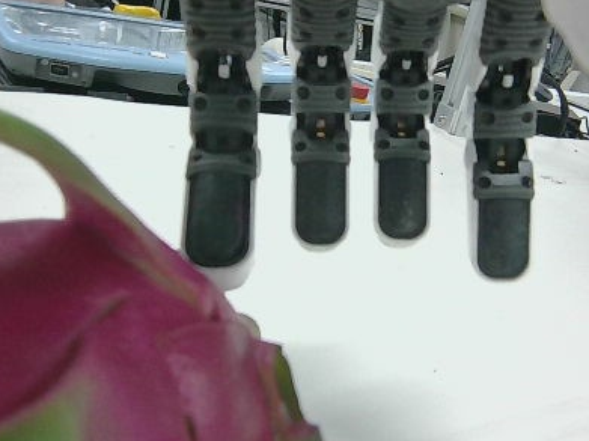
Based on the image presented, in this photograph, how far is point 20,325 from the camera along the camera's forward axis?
109 millimetres

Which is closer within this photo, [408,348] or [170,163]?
[408,348]

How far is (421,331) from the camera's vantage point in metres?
0.32

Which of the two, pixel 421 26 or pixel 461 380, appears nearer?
pixel 421 26

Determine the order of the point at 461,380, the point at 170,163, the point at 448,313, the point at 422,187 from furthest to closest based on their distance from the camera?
the point at 170,163, the point at 448,313, the point at 461,380, the point at 422,187

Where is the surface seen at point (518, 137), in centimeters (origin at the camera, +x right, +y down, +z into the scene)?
(5.9, -2.2, 18.0)

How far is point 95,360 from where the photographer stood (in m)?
0.11

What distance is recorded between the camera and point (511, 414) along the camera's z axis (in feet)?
0.91

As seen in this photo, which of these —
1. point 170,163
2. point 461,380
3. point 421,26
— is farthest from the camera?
point 170,163

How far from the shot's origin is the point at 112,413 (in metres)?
0.10

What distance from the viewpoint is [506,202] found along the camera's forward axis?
0.18 meters

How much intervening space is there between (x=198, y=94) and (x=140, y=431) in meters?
0.08

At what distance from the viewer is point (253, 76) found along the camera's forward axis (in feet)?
0.52

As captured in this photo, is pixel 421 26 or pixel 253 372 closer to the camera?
pixel 253 372

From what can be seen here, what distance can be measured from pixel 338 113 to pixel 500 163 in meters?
0.05

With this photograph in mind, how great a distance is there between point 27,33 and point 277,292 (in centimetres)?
38.0

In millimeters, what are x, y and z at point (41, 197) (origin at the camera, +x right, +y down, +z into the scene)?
(-127, -12, 356)

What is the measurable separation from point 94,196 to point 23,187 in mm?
256

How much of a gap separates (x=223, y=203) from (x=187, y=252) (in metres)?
0.01

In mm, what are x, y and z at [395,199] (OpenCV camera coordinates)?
(31, -6, 211)

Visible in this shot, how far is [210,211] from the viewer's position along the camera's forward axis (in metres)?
0.15

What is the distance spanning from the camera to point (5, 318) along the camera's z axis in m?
0.11

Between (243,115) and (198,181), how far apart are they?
0.059 ft
